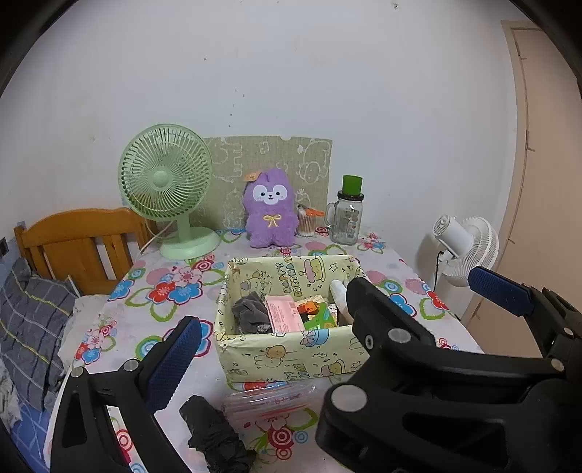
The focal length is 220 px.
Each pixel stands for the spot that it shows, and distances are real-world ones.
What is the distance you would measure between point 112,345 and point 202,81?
2.201 ft

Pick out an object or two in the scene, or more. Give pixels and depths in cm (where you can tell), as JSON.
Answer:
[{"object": "pale yellow cartoon-print fabric box", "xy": [291, 358], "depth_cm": 21.9}, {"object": "green desk fan", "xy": [166, 182], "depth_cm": 37.6}, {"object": "clear zip bag", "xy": [269, 398]}, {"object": "grey cloth", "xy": [251, 315], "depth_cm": 25.9}, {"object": "wooden headboard", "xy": [76, 240]}, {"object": "pink packet", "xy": [282, 317], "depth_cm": 27.2}]

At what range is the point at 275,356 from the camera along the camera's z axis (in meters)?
0.214

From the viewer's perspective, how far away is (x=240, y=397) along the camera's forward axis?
0.207m

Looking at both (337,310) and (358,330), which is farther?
(337,310)

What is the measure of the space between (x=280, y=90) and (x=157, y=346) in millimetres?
665

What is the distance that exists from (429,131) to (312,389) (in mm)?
862

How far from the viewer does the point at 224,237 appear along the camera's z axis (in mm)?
626

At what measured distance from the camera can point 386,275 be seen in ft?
1.579

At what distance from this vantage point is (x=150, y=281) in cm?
41.9

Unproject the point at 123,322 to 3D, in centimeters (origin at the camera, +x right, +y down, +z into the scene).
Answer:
(-30.7, 12.3, 30.4)

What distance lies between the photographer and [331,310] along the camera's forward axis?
32.4 cm

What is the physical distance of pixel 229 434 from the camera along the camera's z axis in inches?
6.42

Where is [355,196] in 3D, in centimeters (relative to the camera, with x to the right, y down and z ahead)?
(16.2, -15.0, 55.2)

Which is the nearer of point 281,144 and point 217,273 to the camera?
point 217,273

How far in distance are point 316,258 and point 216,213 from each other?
43.7 centimetres

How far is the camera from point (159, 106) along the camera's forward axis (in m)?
0.459
